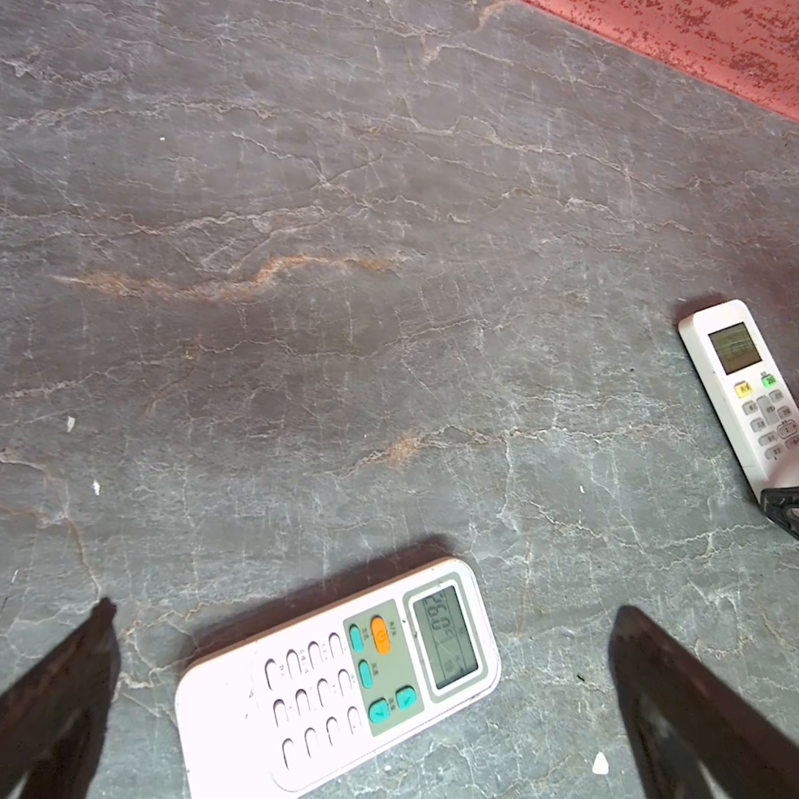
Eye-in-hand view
[INFO] tip-to-wider remote at (275,711) offset: left 34 millimeters, down 118 millimeters and forward 55 millimeters
